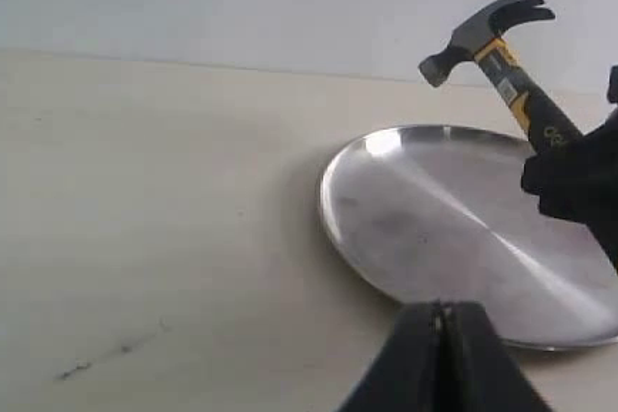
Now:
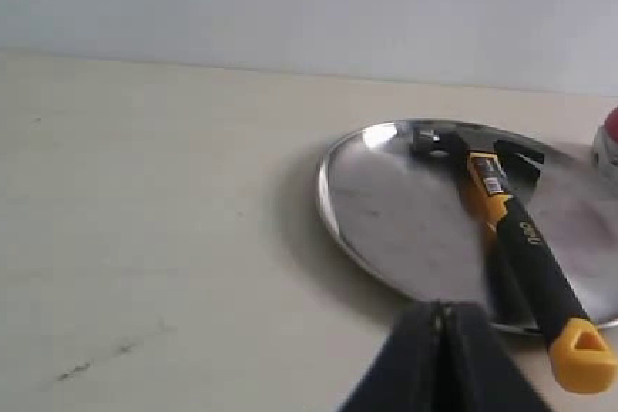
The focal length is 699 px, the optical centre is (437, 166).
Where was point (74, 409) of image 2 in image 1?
out of view
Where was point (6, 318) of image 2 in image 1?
[4, 317]
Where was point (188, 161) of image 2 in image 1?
[192, 163]
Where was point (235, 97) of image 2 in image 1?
[240, 100]
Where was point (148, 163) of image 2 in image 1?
[151, 164]
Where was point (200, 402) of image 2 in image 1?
[198, 408]
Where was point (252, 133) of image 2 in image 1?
[256, 136]
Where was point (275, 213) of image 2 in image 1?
[278, 217]
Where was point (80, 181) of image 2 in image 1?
[82, 181]
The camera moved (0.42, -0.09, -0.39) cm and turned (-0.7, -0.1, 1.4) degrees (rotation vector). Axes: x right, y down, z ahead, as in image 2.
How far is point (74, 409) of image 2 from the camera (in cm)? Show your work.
Same point in image 1: out of view, so can't triangulate
Estimated depth ≈ 32.0 cm
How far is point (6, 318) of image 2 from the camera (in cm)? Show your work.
Same point in image 1: (4, 317)
Lens distortion: small
Without the rotation = (4, 317) rotated by (0.7, 0.1, -1.4) degrees = (11, 318)
Shift in x = 11 - 6 = 5 px, too small to triangulate
Estimated depth ≈ 35.6 cm
